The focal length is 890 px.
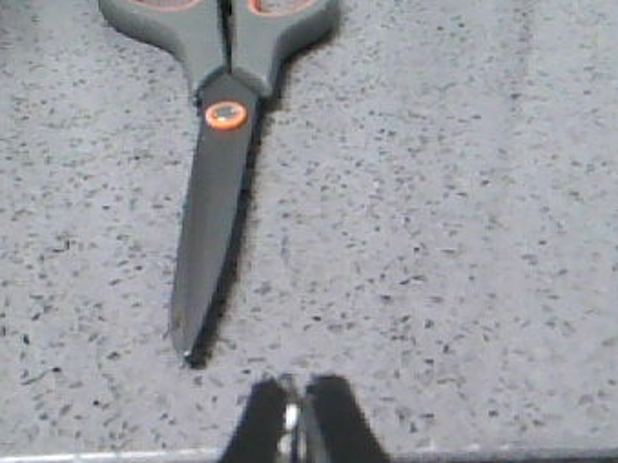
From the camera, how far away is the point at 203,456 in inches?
6.42

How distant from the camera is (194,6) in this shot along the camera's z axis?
28.1 centimetres

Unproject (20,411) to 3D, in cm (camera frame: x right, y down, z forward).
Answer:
(-5.5, 3.4, 17.2)

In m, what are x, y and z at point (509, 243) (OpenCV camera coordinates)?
(0.046, 0.003, 0.207)

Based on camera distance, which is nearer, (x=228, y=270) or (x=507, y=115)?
(x=228, y=270)

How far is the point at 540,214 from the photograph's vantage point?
8.46 inches

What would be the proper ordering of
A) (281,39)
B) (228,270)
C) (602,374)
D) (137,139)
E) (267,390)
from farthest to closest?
(281,39) → (137,139) → (228,270) → (602,374) → (267,390)

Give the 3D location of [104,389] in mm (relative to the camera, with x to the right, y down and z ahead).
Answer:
(-40, 31, 175)

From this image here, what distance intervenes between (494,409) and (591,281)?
43 millimetres

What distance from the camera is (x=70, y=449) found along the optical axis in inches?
6.49

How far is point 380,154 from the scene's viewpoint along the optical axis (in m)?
0.236

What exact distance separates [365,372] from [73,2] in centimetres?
19.7

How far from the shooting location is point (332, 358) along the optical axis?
18.1cm

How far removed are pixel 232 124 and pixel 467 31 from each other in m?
0.098

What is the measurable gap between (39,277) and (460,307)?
9.3 cm

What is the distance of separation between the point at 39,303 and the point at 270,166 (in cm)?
7.0

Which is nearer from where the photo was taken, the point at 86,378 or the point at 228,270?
the point at 86,378

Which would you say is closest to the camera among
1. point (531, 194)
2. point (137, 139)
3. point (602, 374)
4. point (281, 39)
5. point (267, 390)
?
point (267, 390)

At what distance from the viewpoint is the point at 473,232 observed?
21.0 centimetres

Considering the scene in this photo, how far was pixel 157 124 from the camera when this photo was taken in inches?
9.79

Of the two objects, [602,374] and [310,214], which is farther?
[310,214]

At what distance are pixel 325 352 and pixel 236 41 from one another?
0.395 ft

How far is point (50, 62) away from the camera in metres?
0.278
